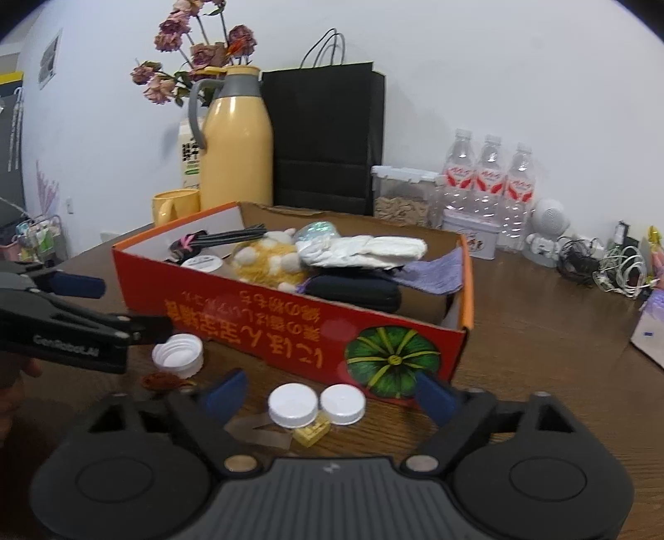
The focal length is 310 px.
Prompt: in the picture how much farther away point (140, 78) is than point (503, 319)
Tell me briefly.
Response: by 187 millimetres

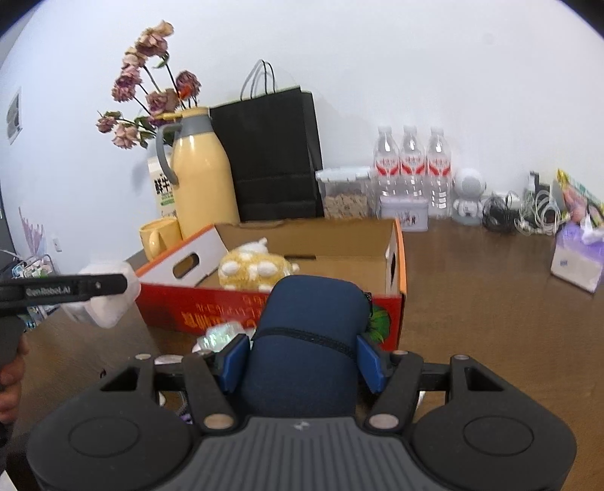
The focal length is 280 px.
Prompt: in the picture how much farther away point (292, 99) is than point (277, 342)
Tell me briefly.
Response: by 401 millimetres

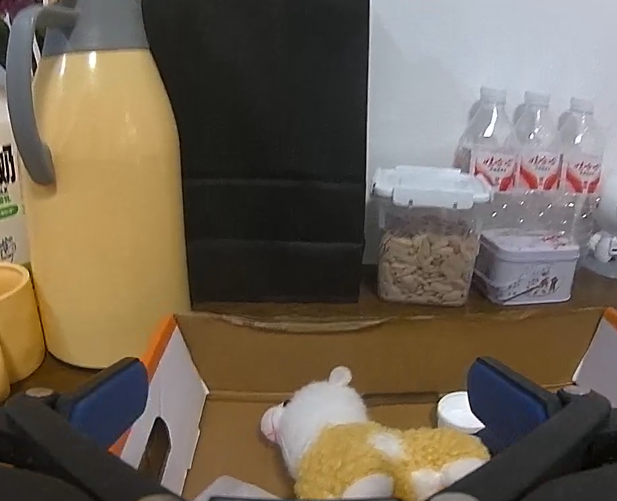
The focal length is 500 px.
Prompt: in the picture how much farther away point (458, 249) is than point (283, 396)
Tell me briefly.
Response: by 136 millimetres

